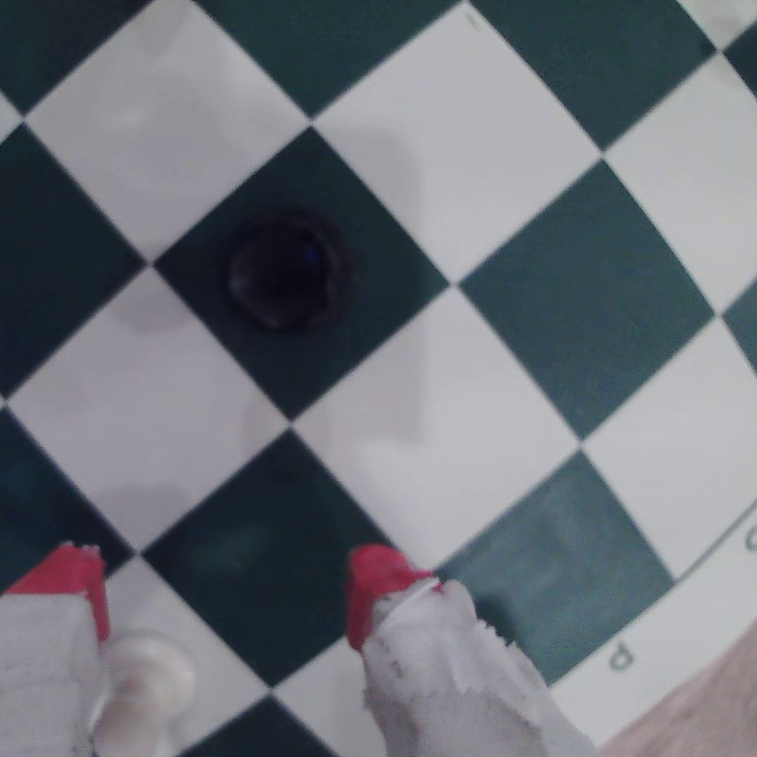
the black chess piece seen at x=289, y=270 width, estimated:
17 millimeters.
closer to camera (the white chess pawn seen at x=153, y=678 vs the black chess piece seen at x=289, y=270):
The black chess piece.
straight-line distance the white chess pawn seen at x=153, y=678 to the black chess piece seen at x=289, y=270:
80 millimeters.
